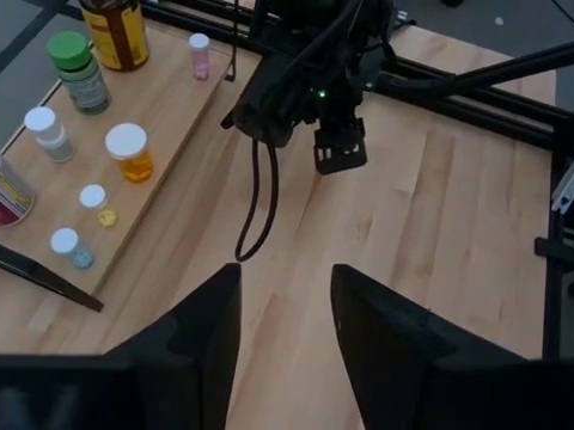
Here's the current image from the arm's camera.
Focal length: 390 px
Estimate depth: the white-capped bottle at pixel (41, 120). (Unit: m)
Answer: About 0.433 m
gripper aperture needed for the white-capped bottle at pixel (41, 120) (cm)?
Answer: About 3.3 cm
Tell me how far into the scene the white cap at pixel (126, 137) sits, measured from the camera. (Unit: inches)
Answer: About 17.0 in
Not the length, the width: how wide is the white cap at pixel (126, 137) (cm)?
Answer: About 4.5 cm
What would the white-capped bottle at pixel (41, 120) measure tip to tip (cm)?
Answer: About 7.3 cm
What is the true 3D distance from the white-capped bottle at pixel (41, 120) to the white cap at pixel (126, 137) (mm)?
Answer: About 99 mm
